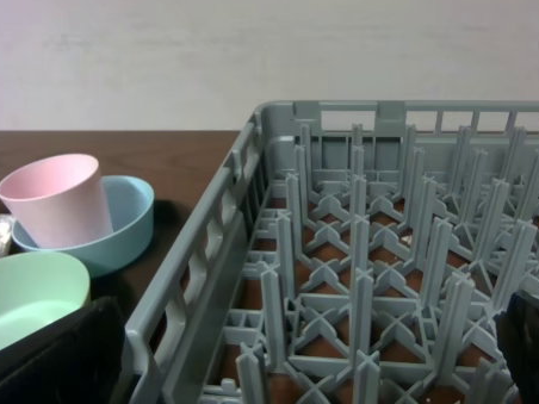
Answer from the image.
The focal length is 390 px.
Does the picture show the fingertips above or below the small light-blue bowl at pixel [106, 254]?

below

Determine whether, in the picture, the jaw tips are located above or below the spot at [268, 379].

above

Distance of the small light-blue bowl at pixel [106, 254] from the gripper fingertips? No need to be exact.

roughly 0.29 metres

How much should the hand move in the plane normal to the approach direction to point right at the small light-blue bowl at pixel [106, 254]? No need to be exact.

0.17 metres to the left / 0.12 metres down

